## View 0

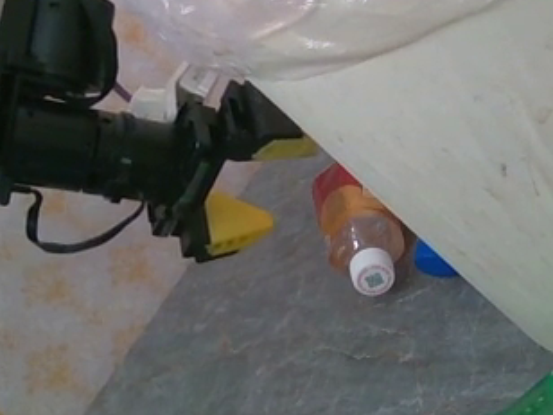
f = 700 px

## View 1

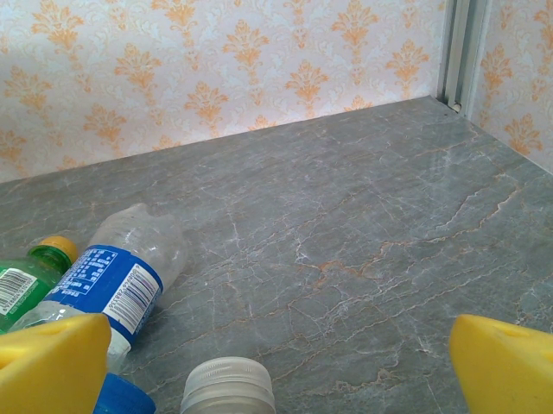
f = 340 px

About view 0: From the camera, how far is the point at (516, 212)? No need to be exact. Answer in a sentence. It's about 26 cm away.
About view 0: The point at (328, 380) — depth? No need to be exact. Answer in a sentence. The point at (328, 380) sits about 49 cm away.
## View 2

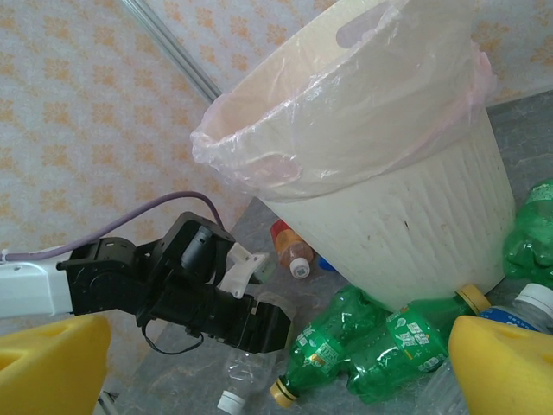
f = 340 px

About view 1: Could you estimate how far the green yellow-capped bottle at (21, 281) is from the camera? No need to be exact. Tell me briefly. Estimated at 21 cm.
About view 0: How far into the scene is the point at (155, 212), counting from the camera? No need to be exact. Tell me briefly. 51 cm or so.
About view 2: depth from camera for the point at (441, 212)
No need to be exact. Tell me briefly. 29 cm from the camera.
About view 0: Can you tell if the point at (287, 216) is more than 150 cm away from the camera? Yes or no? No
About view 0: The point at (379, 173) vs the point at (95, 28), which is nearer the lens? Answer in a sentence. That would be the point at (379, 173).
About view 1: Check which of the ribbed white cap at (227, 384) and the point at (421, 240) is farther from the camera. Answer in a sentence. The farther one is the point at (421, 240).
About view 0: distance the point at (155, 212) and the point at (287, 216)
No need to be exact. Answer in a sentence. The distance is about 23 cm.
